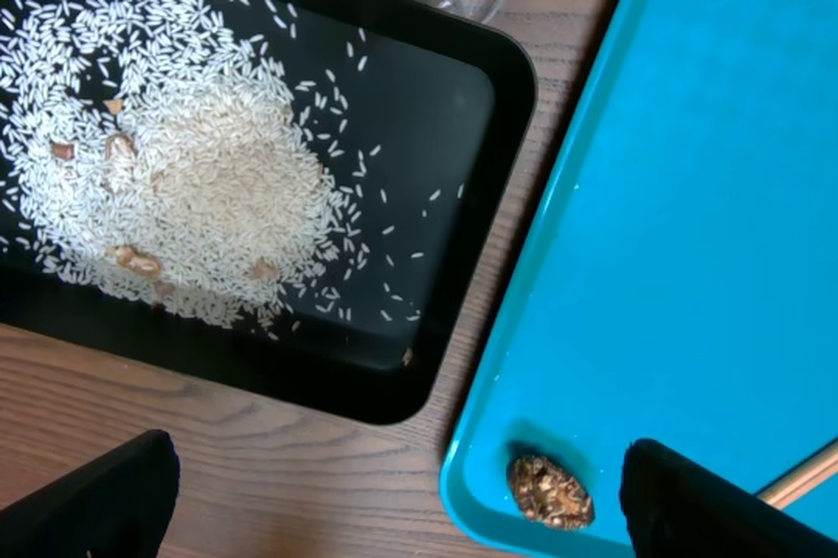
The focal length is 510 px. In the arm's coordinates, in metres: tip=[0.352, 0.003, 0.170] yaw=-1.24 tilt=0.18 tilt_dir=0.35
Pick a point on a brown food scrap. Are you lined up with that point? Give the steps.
Brown food scrap: at (553, 498)
Going straight down, the gripper lands at: (401, 253)
Error right in the image ≈ 0.085 m
Error up in the image ≈ -0.133 m
Image right, in the arm's axes = (cos(yaw), sin(yaw)) = (cos(-1.24), sin(-1.24)) = (0.325, -0.946)
Image up, in the arm's axes = (-sin(yaw), cos(yaw)) = (0.946, 0.325)
Move = error right · image right + error up · image up = 0.085 · (0.325, -0.946) + (-0.133) · (0.946, 0.325) = (-0.098, -0.124) m
Goal = tip + move = (0.352, 0.003) + (-0.098, -0.124) = (0.254, -0.121) m
Distance to move = √((-0.098)² + (-0.124)²) = 0.158 m
Lined up (within 0.02 m)? 0.158 ≥ 0.02, so no
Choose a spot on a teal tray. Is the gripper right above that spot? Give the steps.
Teal tray: at (696, 334)
Going straight down, the gripper lands at: (401, 253)
Error right in the image ≈ 0.162 m
Error up in the image ≈ -0.045 m
Image right, in the arm's axes = (cos(yaw), sin(yaw)) = (cos(-1.24), sin(-1.24)) = (0.325, -0.946)
Image up, in the arm's axes = (-sin(yaw), cos(yaw)) = (0.946, 0.325)
Move = error right · image right + error up · image up = 0.162 · (0.325, -0.946) + (-0.045) · (0.946, 0.325) = (0.010, -0.168) m
Goal = tip + move = (0.352, 0.003) + (0.010, -0.168) = (0.362, -0.165) m
Distance to move = √(0.010² + (-0.168)²) = 0.168 m
Lined up (within 0.02 m)? 0.168 ≥ 0.02, so no
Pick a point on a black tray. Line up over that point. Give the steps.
Black tray: at (447, 64)
Going straight down, the gripper lands at: (401, 253)
Error right in the image ≈ 0.020 m
Error up in the image ≈ 0.090 m
Image right, in the arm's axes = (cos(yaw), sin(yaw)) = (cos(-1.24), sin(-1.24)) = (0.325, -0.946)
Image up, in the arm's axes = (-sin(yaw), cos(yaw)) = (0.946, 0.325)
Move = error right · image right + error up · image up = 0.020 · (0.325, -0.946) + 0.090 · (0.946, 0.325) = (0.092, 0.010) m
Goal = tip + move = (0.352, 0.003) + (0.092, 0.010) = (0.444, 0.013) m
Distance to move = √(0.092² + 0.010²) = 0.093 m
Lined up before moving (within 0.02 m)? 0.093 ≥ 0.02, so no
